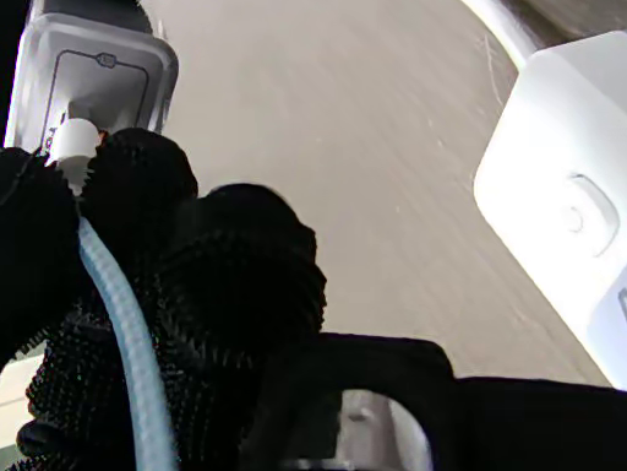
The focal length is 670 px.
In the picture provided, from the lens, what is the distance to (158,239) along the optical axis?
9.6 centimetres

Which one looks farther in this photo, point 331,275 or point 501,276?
point 331,275

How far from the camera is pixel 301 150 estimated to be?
0.345m

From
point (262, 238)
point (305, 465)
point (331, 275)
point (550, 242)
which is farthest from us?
point (331, 275)

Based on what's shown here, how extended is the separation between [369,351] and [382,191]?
0.209 metres

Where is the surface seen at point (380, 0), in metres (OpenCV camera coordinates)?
(0.022, -0.084, 0.246)

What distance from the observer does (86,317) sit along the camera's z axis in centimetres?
9.4

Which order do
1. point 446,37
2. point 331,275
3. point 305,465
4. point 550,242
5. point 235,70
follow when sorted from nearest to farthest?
point 305,465 → point 550,242 → point 446,37 → point 331,275 → point 235,70

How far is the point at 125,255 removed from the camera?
0.311 ft

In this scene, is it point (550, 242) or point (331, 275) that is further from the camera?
point (331, 275)

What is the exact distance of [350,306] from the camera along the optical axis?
0.334 m

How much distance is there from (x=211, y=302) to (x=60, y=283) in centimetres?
2.0

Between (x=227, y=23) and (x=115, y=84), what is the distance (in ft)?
0.971

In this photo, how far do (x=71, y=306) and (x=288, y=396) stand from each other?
3.8 cm

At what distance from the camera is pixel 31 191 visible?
0.084 metres

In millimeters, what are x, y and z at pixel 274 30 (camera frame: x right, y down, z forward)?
(-21, -104, 341)

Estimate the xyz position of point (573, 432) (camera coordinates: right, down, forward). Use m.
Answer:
(0.025, 0.019, 0.072)

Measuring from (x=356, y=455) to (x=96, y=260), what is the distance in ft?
0.149

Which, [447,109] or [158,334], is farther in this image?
[447,109]

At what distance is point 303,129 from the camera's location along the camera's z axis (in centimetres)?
33.8

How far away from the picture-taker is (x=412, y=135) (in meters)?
0.251

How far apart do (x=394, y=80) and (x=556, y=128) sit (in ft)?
0.362

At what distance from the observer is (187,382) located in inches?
3.33
